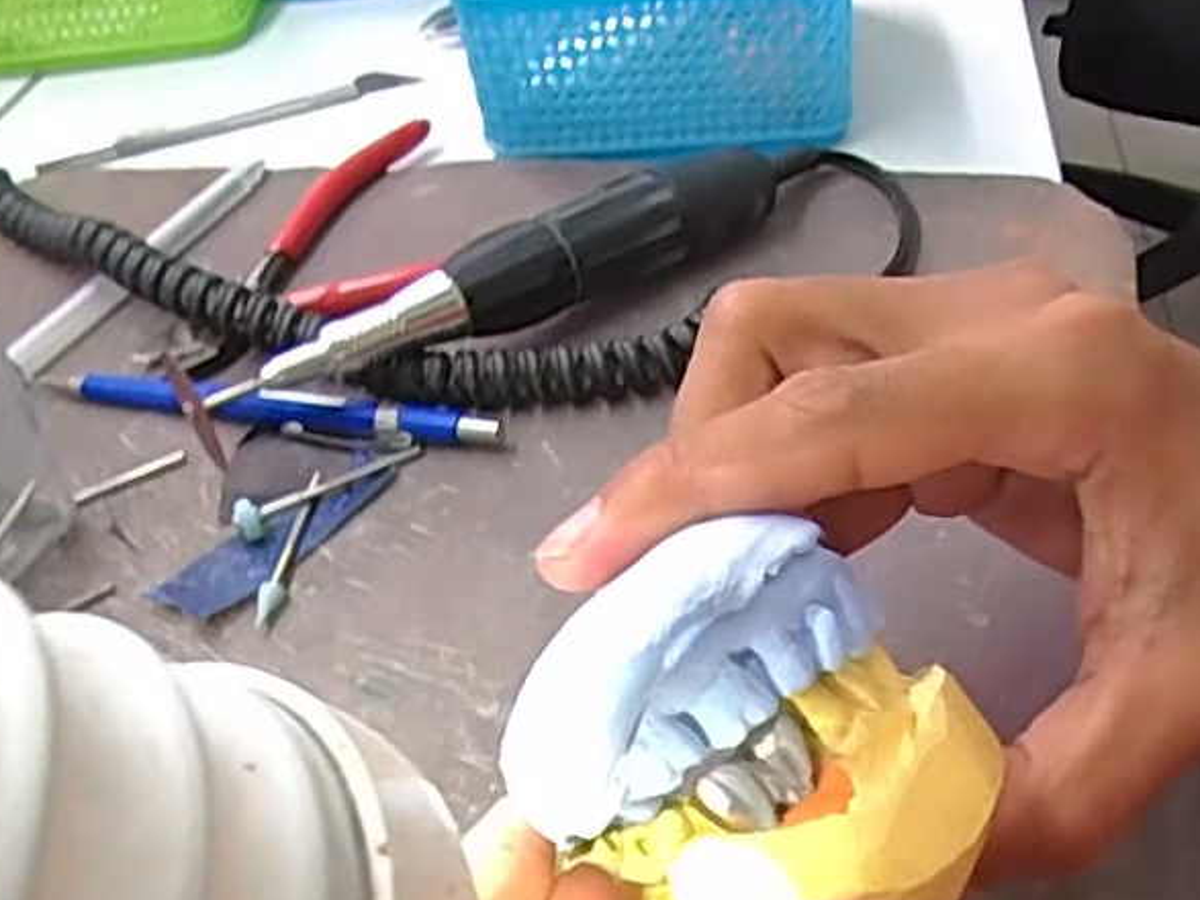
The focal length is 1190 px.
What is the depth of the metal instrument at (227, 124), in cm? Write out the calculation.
Endpoints: (37, 172), (404, 76)
Physical span ≈ 14.0 cm
Apparent span = √((404 − 37)² + (172 − 76)²) = 379 px
Depth = focal length × physical span / apparent span = 1190 × 14.0 / 379 = 44.0 cm
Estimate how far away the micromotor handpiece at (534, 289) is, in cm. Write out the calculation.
Endpoints: (228, 393), (775, 177)
Physical span ≈ 16.4 cm
Apparent span = √((775 − 228)² + (393 − 177)²) = 588 px
Depth = focal length × physical span / apparent span = 1190 × 16.4 / 588 = 33.2 cm
